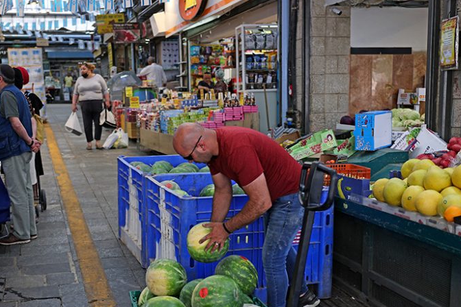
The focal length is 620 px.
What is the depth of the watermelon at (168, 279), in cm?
397.9
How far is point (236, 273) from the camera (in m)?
4.07
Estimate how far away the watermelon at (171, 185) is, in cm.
511.1
